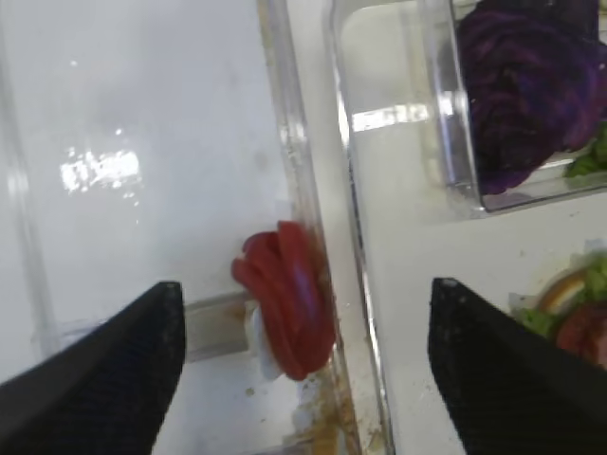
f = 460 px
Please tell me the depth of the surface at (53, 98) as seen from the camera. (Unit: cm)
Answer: That's 28.2 centimetres.
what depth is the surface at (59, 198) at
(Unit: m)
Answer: The depth is 0.284 metres.
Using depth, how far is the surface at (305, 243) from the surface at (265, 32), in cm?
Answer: approx 13.3 centimetres
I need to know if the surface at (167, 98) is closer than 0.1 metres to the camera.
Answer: No.
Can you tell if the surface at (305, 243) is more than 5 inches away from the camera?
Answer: Yes.
